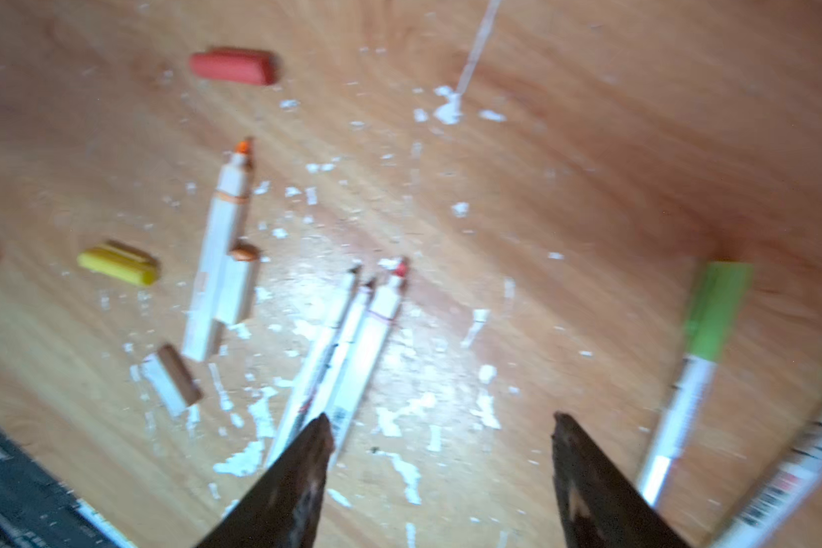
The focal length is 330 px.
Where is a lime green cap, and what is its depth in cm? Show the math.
Location: (725, 279)
Opposite edges: (695, 354), (732, 261)
Apparent size = √((732 − 695)² + (354 − 261)²) = 100 px
Real size ≈ 4.1 cm
Distance = focal length × real size / apparent size = 330 × 4.1 / 100 = 13.5 cm
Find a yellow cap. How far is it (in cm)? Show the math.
Location: (125, 265)
Opposite edges: (84, 251), (158, 275)
Apparent size = √((158 − 84)² + (275 − 251)²) = 78 px
Real size ≈ 4.6 cm
Distance = focal length × real size / apparent size = 330 × 4.6 / 78 = 19.5 cm
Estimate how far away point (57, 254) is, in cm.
21.3
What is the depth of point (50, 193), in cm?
20.8
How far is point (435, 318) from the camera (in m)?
0.173
